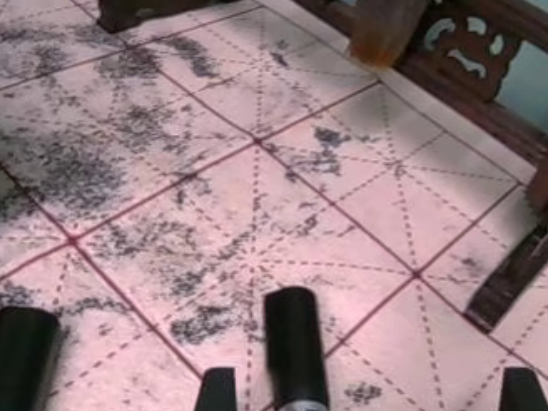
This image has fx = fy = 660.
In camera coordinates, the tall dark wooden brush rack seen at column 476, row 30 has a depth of 10.6 inches.
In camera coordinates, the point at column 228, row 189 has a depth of 11.6 inches.
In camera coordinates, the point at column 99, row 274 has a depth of 10.0 inches.
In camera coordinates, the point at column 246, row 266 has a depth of 10.6 inches.
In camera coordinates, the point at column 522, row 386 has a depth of 5.9 inches.
